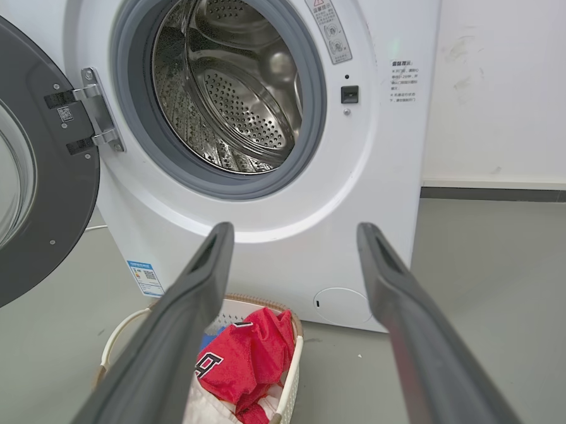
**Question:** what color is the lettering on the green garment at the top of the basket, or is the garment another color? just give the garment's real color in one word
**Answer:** red

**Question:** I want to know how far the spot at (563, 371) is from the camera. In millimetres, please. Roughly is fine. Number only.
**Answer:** 522

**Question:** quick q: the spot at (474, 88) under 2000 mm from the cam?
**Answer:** yes

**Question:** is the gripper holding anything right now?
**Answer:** no, it's empty

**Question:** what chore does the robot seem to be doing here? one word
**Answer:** laundry

